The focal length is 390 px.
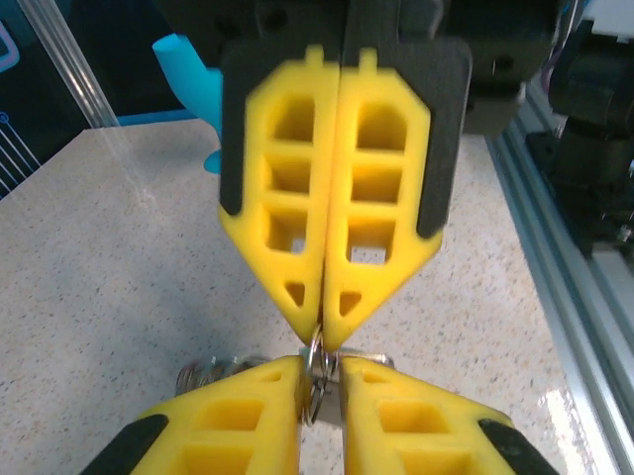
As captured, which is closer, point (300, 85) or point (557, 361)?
point (300, 85)

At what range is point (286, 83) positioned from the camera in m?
0.081

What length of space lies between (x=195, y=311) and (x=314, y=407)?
0.289 meters

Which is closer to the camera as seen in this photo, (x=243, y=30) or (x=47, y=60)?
(x=243, y=30)

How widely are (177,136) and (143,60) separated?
183 mm

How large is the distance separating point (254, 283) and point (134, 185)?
0.964 feet

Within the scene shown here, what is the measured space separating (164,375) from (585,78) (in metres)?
0.417

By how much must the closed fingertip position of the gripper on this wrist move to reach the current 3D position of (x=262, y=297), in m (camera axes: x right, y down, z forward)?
(-0.052, 0.021, 0.263)

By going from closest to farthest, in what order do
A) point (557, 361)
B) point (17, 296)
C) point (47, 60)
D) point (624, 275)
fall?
point (557, 361)
point (624, 275)
point (17, 296)
point (47, 60)

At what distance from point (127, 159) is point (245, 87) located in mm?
609

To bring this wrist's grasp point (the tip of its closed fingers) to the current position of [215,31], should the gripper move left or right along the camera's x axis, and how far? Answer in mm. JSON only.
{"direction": "left", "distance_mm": 29}

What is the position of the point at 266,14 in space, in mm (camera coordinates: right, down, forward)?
(-11, -49, 85)

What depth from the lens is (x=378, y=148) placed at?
91 mm

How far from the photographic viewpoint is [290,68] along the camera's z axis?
81 millimetres

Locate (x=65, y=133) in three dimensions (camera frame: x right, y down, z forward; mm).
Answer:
(-468, -194, 711)

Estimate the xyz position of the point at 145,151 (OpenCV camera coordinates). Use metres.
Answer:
(-0.280, -0.139, 0.624)

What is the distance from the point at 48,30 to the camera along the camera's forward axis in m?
0.657

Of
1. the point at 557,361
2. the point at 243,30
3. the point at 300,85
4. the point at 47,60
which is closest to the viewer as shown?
the point at 300,85

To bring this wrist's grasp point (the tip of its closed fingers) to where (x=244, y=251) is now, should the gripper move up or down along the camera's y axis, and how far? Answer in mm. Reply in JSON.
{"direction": "up", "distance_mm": 31}

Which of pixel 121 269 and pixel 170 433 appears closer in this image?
pixel 170 433

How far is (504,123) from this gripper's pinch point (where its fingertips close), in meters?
0.097

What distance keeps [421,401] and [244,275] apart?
32.3cm

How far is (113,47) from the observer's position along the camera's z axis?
2.273ft

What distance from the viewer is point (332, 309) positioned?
8.7 cm

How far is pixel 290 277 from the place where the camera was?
87mm

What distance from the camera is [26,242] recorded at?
48.4cm

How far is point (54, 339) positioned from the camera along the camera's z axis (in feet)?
1.170
